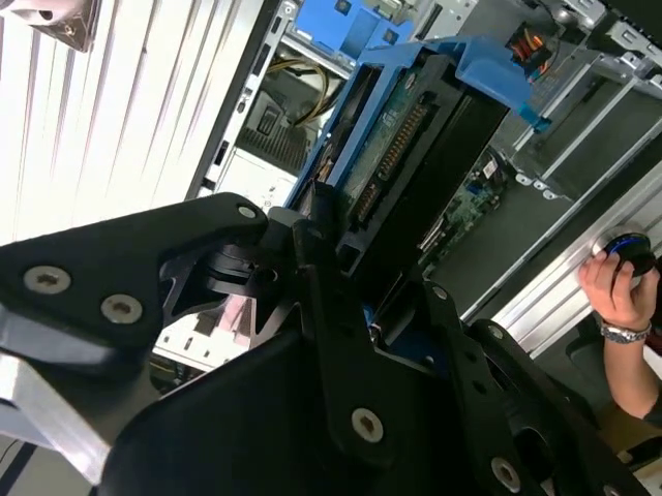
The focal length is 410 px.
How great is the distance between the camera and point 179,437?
0.06 meters

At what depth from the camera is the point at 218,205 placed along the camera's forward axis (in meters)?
0.11

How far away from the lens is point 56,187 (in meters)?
0.60

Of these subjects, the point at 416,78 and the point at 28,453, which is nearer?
the point at 416,78

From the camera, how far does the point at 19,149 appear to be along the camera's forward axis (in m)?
0.56

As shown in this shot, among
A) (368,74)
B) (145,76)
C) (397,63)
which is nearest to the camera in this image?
(397,63)

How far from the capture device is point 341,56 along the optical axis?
0.33 meters

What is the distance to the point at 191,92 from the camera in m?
0.51

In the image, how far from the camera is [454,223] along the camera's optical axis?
57.8 cm

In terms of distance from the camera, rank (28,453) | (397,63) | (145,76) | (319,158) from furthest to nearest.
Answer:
(28,453) > (145,76) > (319,158) > (397,63)

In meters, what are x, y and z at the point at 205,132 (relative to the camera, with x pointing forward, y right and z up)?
(0.361, -0.109, 0.100)

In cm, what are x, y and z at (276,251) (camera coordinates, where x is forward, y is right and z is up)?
(11.6, -1.5, -0.2)

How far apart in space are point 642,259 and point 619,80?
11.73 inches

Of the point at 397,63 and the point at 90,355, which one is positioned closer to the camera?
the point at 90,355

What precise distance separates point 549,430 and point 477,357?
0.02 metres

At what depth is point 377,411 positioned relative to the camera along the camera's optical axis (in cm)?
6.8

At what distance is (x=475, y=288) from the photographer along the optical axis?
48.5 cm

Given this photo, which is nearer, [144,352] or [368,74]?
[144,352]

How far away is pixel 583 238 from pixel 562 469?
2.042 feet

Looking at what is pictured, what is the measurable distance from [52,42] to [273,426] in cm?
59.6

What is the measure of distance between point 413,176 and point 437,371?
5.2cm

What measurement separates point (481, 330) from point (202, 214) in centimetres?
8.5

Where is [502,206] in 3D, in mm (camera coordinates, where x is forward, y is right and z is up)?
(531, 225, 52)
